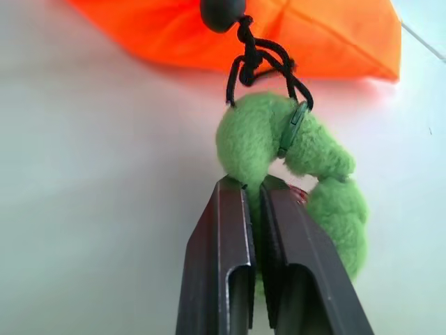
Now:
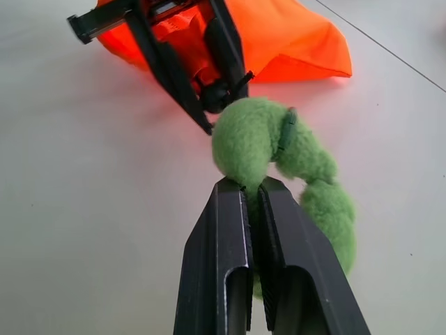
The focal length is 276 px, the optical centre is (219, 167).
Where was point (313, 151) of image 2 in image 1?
moved
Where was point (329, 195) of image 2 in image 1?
moved
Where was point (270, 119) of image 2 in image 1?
moved
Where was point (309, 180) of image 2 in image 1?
on the gripper
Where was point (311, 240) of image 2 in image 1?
on the gripper
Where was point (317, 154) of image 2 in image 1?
moved
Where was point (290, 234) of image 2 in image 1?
on the gripper
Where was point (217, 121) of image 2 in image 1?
moved
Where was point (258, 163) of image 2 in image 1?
moved
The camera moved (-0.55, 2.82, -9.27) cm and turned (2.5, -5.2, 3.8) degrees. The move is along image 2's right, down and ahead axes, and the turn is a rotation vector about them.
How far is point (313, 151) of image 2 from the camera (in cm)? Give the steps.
Same point in image 1: it moved, so can't triangulate
Depth by eye ≈ 10.0 cm
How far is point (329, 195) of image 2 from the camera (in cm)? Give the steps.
Same point in image 1: it moved, so can't triangulate
Depth by eye ≈ 9.8 cm
